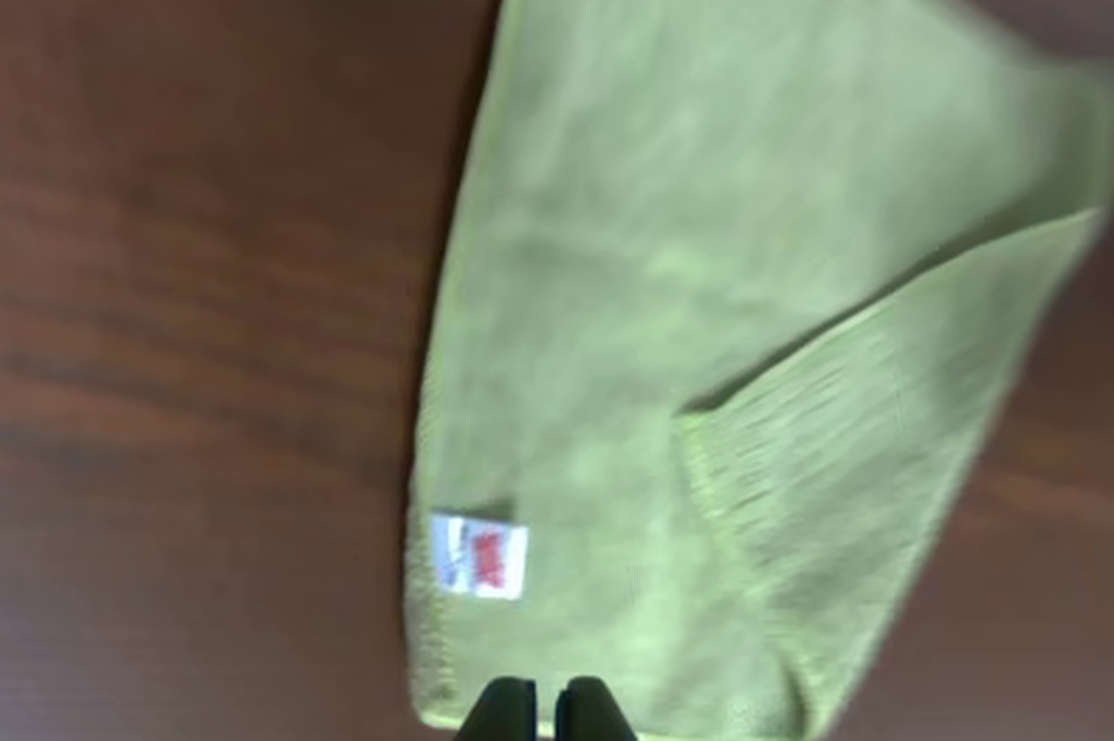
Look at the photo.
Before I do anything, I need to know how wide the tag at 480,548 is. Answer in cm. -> 3.0 centimeters.
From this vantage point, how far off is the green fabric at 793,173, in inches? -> 13.7 inches.
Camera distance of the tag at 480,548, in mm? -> 281 millimeters.
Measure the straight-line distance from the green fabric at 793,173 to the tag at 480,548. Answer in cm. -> 18.7 centimeters.
